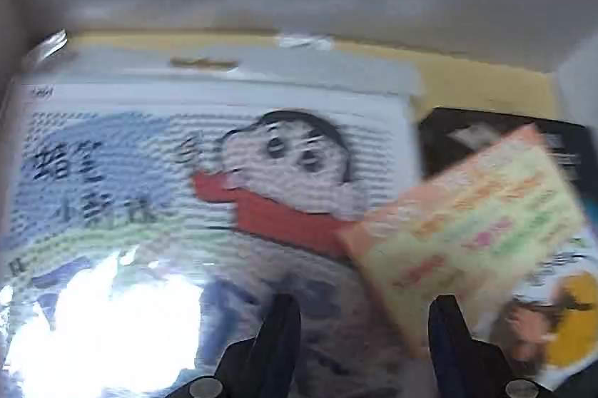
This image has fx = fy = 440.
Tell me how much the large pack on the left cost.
Can't tell its price from the photo.
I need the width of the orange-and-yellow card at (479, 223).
0.06 metres
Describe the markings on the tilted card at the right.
It has slanted lines of blurry writing in several colors.
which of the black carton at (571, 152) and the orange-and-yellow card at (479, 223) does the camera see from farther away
the black carton
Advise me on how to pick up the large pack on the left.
Grip it gently by an edge, since its shiny wrapping could be slippery.
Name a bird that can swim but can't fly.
A penguin.
